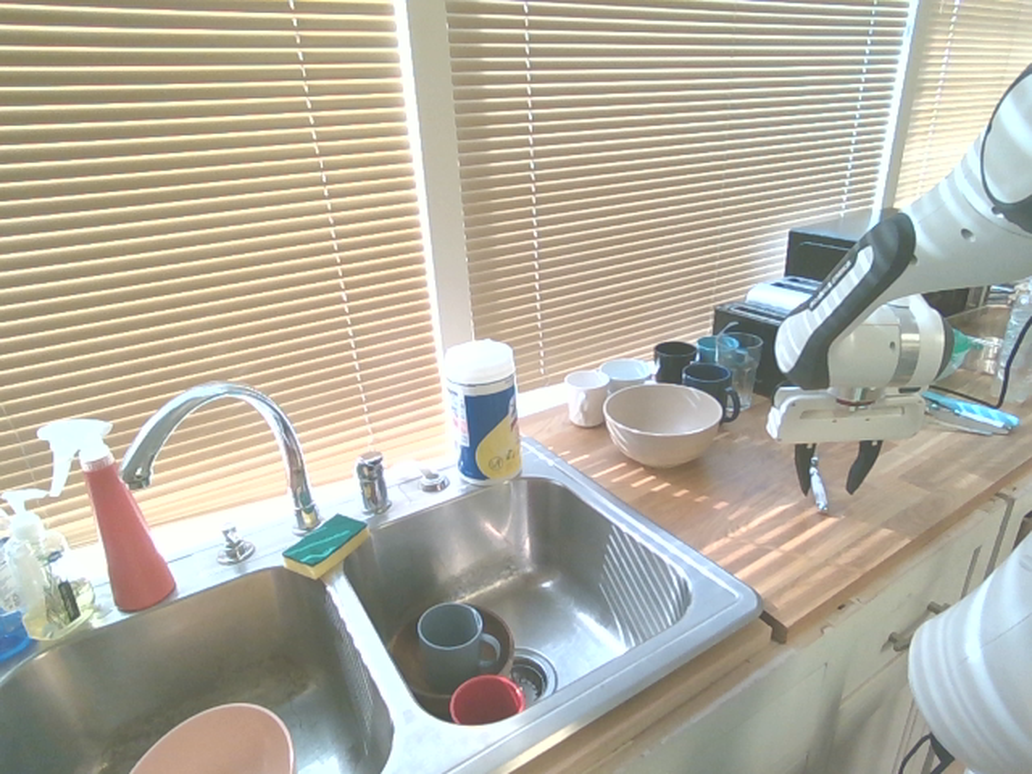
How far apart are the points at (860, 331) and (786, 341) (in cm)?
7.4
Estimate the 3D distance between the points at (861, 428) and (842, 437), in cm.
2.7
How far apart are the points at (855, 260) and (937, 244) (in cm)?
7.9
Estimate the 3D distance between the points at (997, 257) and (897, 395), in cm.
35.3
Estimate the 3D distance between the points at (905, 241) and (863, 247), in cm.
4.6
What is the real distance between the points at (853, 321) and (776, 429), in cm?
26.3
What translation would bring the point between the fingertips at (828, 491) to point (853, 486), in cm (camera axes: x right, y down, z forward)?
3.5, -0.8, -0.5
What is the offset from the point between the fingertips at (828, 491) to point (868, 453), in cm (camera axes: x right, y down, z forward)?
3.5, -5.9, -4.3
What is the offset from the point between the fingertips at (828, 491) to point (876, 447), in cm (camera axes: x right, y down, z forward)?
4.3, -6.8, -4.8
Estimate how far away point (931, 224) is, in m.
0.53
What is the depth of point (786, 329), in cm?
71.9
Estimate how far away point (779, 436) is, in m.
0.86
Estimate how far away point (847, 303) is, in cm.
60.9
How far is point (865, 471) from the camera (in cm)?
89.7
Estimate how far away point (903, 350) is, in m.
0.68
